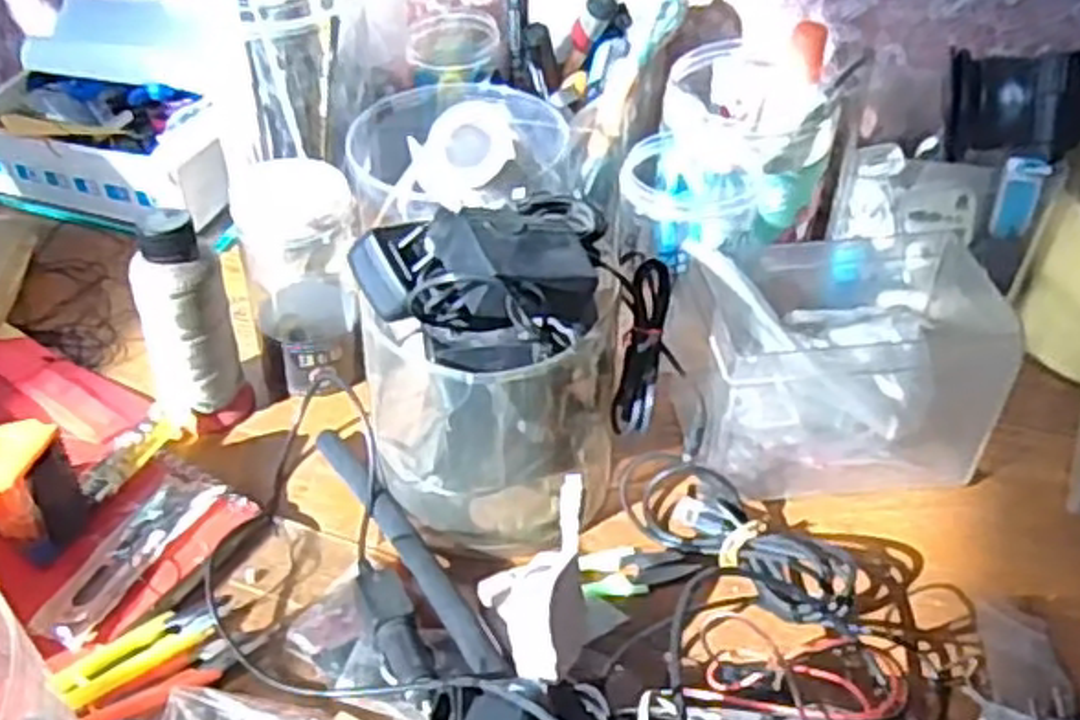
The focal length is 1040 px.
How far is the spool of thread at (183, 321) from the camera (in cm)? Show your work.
Edges: (158, 211), (212, 431)
Actual size ~ 12.4 cm
Apparent size = sqrt((212 - 158)**2 + (431 - 211)**2) = 227 px
Distance = focal length * actual size / apparent size = 1040 * 12.4 / 227 = 56.8 cm
